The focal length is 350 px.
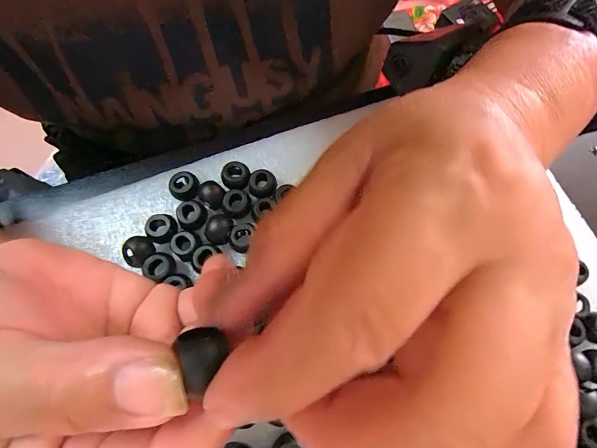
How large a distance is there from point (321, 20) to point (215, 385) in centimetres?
20.3

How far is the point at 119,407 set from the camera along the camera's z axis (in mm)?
84

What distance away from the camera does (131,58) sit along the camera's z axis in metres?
0.201

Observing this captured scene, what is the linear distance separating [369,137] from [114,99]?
0.180 meters

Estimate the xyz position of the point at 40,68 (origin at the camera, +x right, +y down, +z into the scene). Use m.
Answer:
(-0.143, -0.086, 0.193)

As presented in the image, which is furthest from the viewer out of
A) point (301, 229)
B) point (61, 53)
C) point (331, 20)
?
point (331, 20)

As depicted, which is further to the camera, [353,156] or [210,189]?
[210,189]

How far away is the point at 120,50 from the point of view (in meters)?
0.195

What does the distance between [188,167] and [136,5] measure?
0.091 metres

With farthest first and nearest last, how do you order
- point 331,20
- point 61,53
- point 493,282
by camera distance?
1. point 331,20
2. point 61,53
3. point 493,282

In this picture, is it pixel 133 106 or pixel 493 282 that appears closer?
pixel 493 282

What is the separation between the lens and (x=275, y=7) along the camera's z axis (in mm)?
194

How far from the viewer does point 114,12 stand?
0.185 metres

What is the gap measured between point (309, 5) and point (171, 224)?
14.7cm

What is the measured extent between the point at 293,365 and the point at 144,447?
6.8 centimetres

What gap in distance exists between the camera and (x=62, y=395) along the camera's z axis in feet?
0.269

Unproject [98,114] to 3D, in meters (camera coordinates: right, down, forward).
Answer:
(-0.126, -0.069, 0.220)

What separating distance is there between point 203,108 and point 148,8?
2.41 inches

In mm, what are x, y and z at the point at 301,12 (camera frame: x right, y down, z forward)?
(2, -120, 197)

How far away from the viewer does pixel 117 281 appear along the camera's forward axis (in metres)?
0.147

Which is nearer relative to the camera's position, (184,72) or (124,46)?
(124,46)

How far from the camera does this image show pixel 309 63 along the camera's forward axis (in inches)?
8.99

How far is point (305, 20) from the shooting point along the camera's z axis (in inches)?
7.96
